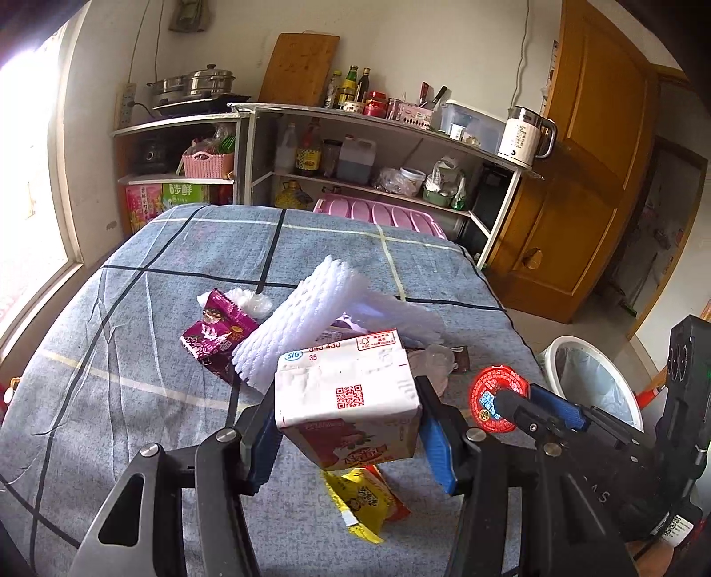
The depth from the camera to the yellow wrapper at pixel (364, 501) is 12cm.
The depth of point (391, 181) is 112cm.
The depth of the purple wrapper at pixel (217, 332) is 19cm.
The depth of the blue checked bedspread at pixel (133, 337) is 20cm.
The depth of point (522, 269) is 118cm.
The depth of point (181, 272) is 28cm.
